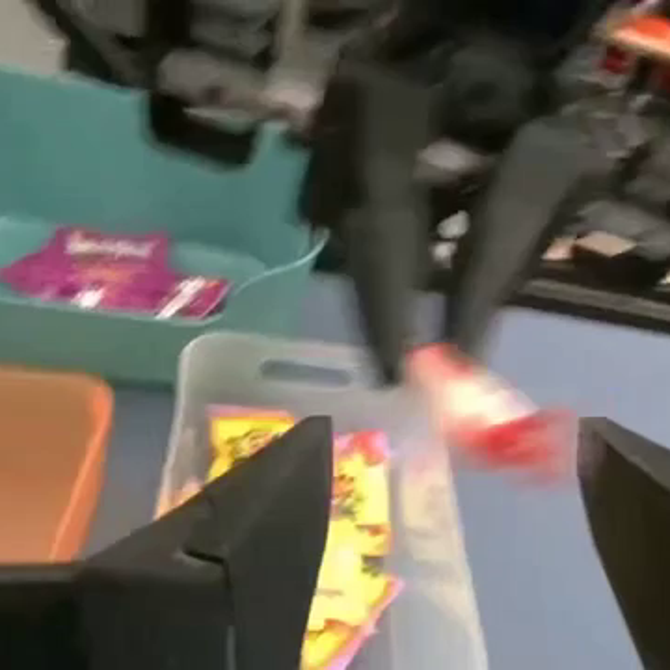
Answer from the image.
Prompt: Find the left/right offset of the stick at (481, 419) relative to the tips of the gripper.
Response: 4mm to the right

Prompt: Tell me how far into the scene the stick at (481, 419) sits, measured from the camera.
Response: 112mm

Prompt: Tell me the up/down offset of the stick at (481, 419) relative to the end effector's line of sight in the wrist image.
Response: 2mm up

